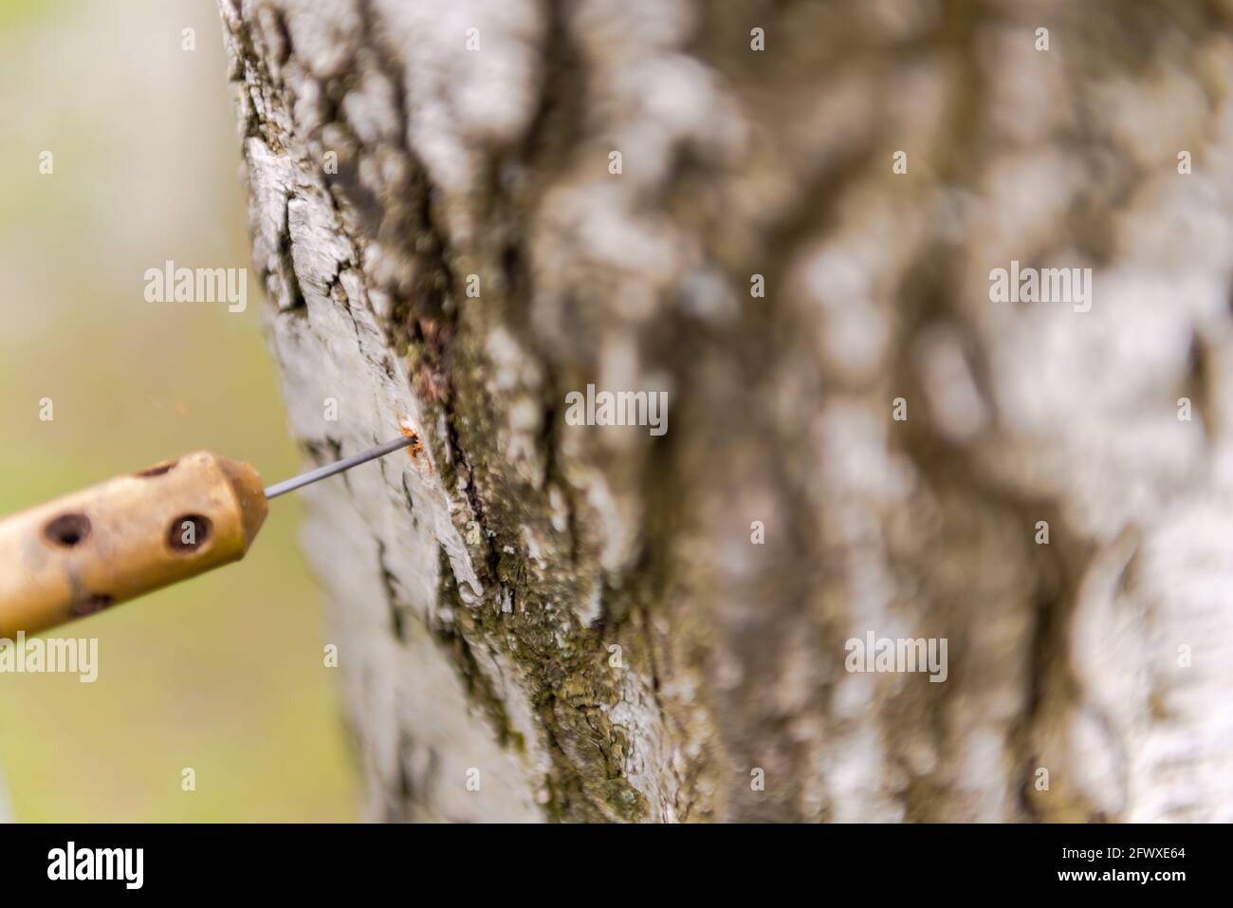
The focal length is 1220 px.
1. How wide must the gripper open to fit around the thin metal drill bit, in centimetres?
The real width of the thin metal drill bit is roughly 0.3 centimeters.
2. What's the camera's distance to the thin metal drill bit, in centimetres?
In camera coordinates, the thin metal drill bit has a depth of 34.7 centimeters.
